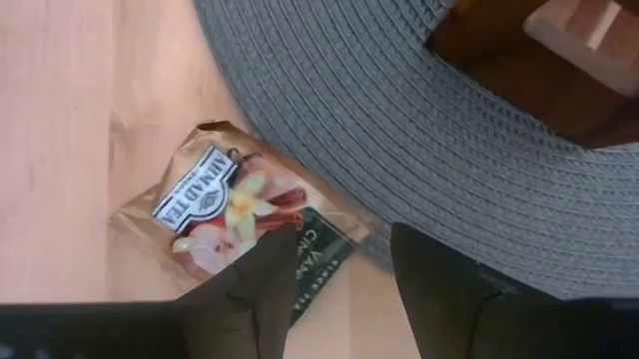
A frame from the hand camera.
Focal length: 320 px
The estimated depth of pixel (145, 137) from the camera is 0.124 m.
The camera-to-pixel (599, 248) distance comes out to 0.127 m.
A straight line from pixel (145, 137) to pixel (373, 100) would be 0.089 m long.
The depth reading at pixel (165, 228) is 0.121 m.
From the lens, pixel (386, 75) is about 0.128 m away.
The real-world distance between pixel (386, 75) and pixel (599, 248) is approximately 0.108 m.
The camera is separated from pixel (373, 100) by 0.126 m.
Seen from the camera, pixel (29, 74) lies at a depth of 0.123 m.
